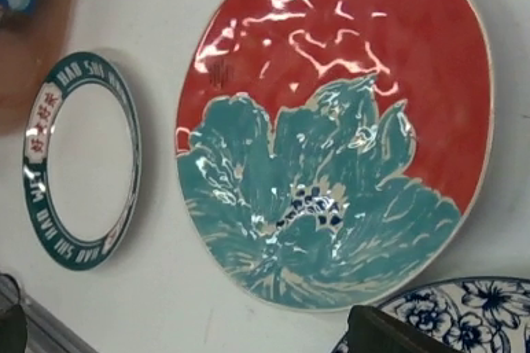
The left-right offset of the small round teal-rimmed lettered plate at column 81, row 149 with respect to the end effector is 9.9cm left.
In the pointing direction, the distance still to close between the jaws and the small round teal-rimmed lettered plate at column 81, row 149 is 32.4cm.
